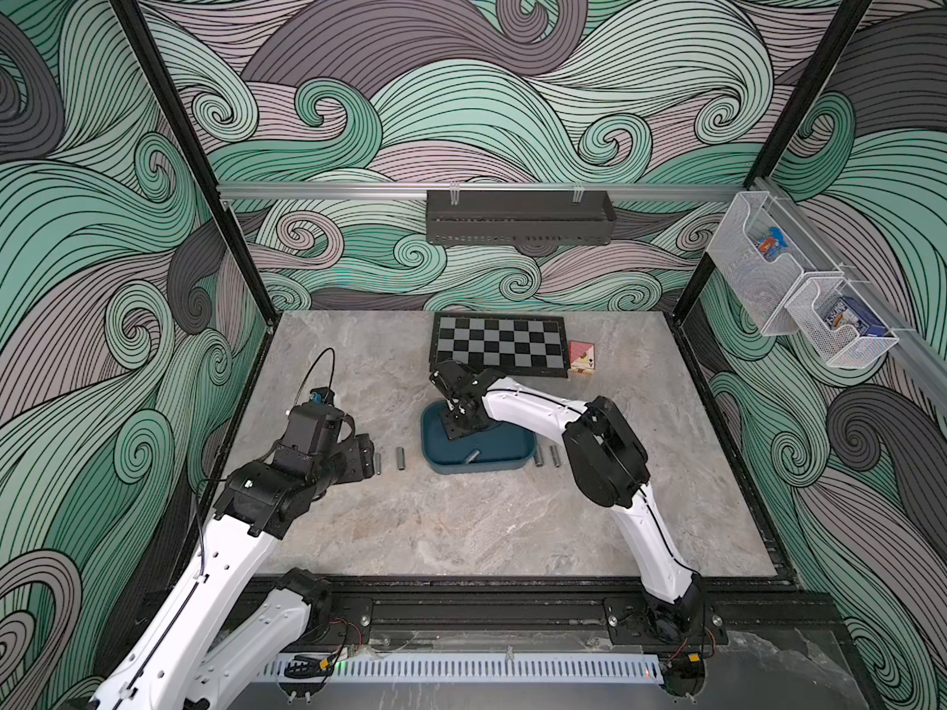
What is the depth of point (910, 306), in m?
0.641
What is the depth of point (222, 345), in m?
1.037
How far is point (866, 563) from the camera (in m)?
0.714
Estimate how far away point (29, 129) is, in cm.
57.1
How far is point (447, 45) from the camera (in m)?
0.772
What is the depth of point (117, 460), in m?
0.712
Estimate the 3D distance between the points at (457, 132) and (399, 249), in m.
0.329
